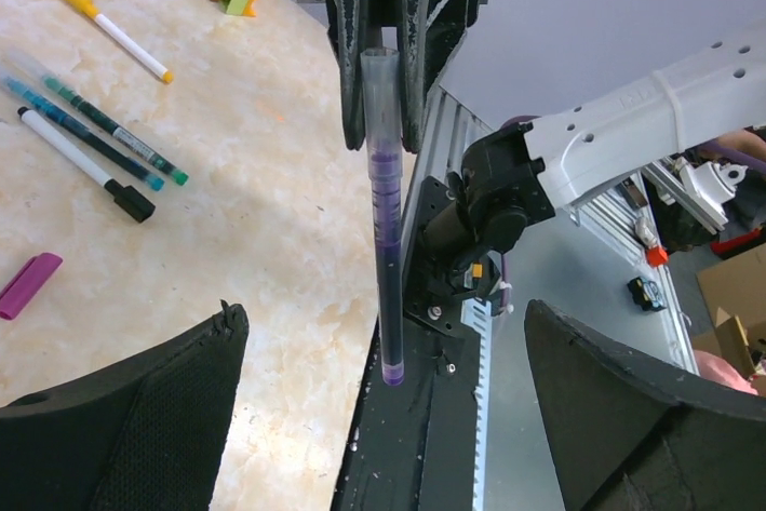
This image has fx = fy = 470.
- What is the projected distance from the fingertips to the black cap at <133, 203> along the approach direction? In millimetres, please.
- 148 millimetres in the pointing direction.
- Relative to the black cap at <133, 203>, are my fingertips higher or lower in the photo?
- In the photo, the fingertips appear lower than the black cap at <133, 203>.
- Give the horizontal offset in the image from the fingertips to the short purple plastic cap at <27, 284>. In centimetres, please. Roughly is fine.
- Something like 20 centimetres to the left.
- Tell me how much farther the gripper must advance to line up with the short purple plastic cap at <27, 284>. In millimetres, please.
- I'd say 71 millimetres.
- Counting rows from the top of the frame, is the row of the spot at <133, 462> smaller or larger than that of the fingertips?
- The row number is larger for the spot at <133, 462>.
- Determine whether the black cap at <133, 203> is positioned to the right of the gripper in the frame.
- No
